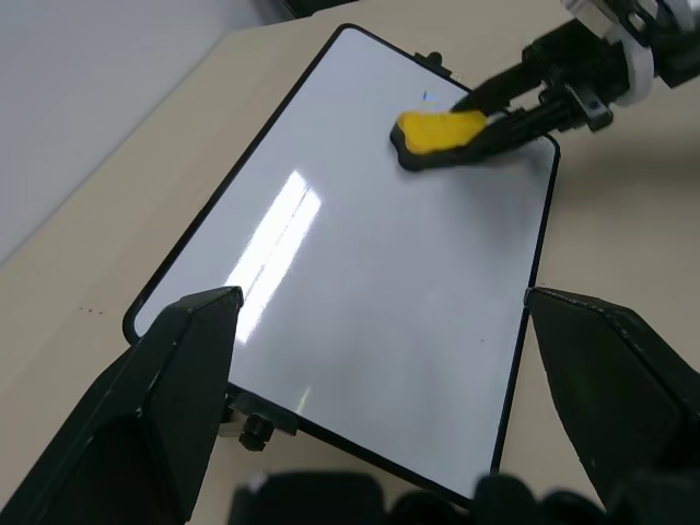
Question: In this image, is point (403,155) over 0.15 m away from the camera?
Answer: Yes

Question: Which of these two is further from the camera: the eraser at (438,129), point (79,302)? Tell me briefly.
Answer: Probably point (79,302).

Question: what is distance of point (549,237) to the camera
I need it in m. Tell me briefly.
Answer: Looks like 0.276 m.

